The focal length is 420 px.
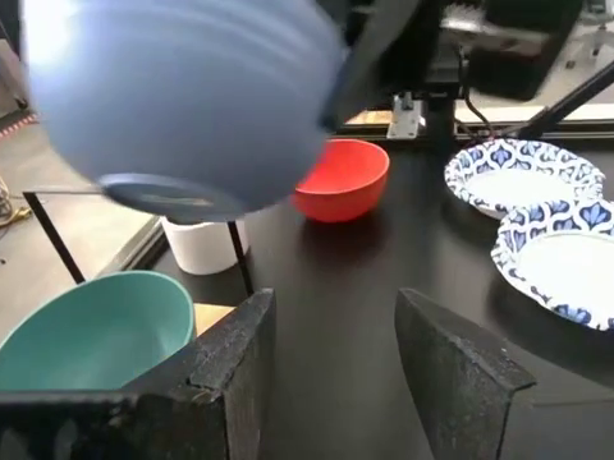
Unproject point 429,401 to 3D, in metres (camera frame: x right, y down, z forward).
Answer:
(0.025, 0.035, 0.085)

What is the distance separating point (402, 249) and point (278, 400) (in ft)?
0.78

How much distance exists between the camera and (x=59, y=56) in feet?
0.41

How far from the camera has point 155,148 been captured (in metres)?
0.14

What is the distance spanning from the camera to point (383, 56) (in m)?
0.19

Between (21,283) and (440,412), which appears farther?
(21,283)

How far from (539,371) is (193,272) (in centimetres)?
48.8

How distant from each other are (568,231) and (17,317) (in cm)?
206.9

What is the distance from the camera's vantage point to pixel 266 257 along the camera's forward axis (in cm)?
52.9

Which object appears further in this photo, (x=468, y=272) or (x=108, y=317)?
(x=468, y=272)

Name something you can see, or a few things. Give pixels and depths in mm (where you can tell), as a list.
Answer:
- blue bowl (181, 102)
- green bowl (91, 335): 343 mm

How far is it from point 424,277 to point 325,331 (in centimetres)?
12.9

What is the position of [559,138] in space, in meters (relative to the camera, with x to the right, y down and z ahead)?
(0.409, -0.148, 0.676)

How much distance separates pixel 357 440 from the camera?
326 mm

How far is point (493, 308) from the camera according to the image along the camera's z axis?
41.5 cm

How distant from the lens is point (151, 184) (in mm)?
143

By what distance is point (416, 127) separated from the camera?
0.74 meters

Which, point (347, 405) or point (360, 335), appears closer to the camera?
point (347, 405)
